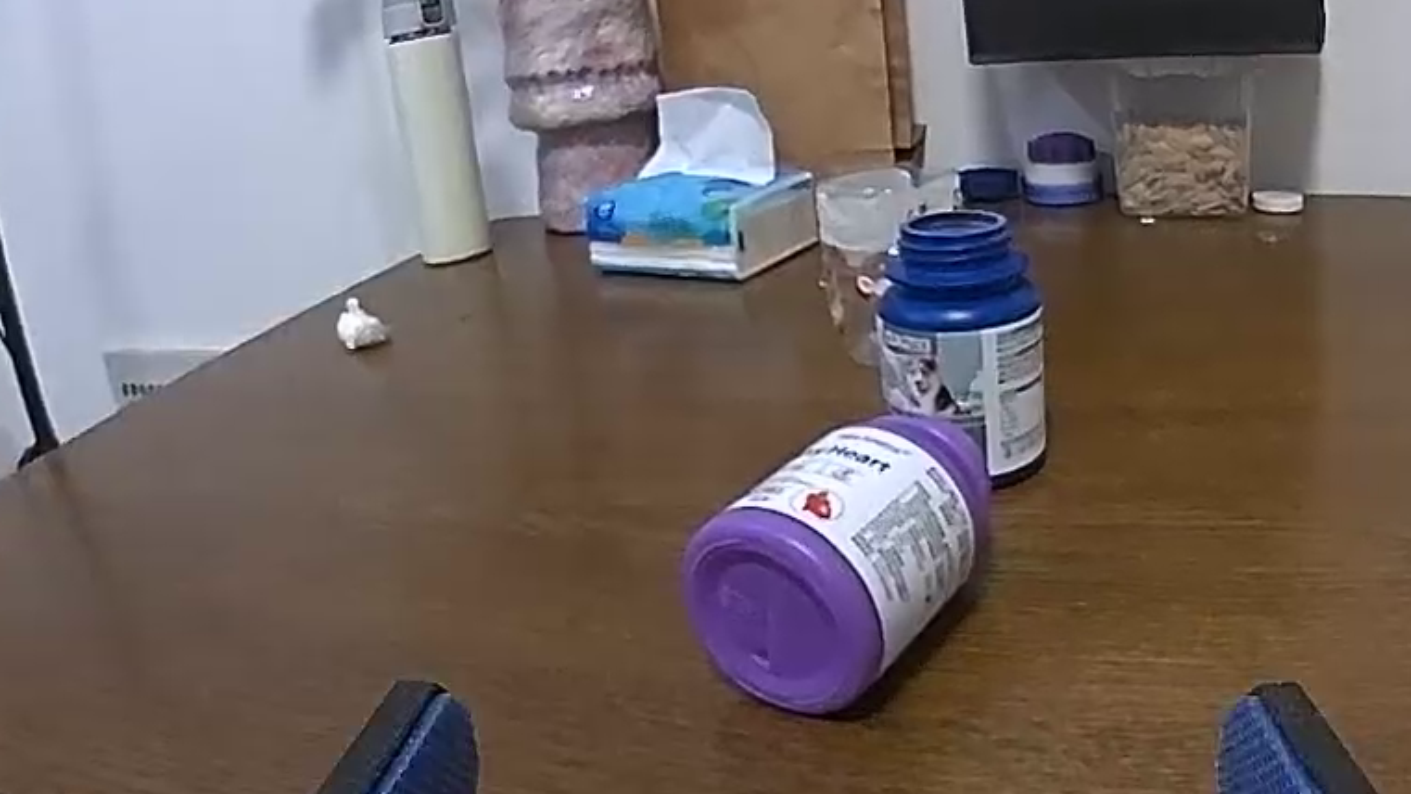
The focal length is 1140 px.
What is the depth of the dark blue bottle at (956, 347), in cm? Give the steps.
Physical size ≈ 6.1 cm
Edges: (877, 351), (1042, 344)
Size in the image = √((1042 − 877)² + (351 − 344)²) = 165 px
Distance from the camera = focal length × physical size ÷ size in the image = 1140 × 6.1 ÷ 165 = 42.1 cm
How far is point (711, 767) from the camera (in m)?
0.297
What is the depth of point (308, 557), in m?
0.430
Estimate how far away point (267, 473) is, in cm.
51.2
